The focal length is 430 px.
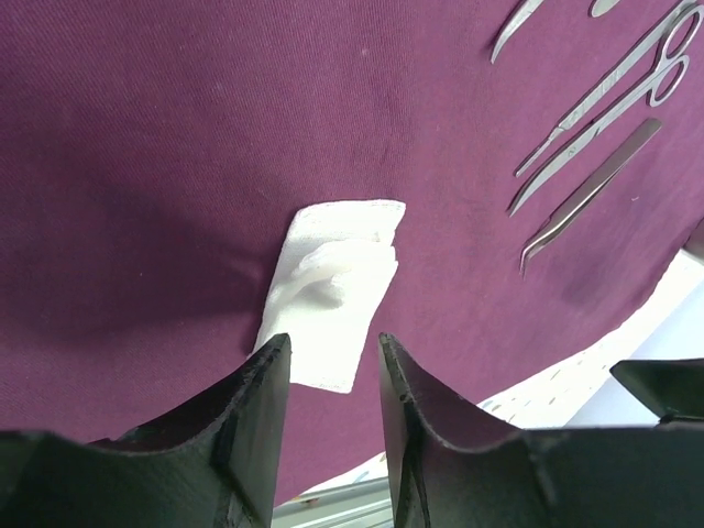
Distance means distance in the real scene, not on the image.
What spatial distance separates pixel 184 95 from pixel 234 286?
2.53 inches

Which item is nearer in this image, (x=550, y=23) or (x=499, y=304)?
(x=550, y=23)

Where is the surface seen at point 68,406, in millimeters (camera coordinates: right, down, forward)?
(-92, 44, 135)

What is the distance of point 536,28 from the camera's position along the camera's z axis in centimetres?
15.4

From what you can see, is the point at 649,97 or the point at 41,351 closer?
the point at 41,351

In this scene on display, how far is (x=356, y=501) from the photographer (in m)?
0.363

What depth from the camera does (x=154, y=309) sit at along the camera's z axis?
13.2cm

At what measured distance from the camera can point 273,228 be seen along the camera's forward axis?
0.458 feet

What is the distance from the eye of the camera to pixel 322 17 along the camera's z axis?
0.358 feet

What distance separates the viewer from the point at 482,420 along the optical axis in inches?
3.00

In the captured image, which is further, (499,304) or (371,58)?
(499,304)

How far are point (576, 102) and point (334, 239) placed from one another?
0.134 m

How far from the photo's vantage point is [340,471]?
11.37 inches

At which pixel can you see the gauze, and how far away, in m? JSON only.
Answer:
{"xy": [330, 292], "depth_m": 0.165}

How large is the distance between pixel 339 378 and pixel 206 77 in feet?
0.408

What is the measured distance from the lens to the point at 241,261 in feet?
0.461

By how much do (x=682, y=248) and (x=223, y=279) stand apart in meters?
0.495

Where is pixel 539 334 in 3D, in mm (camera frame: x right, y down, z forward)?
(153, 57, 362)
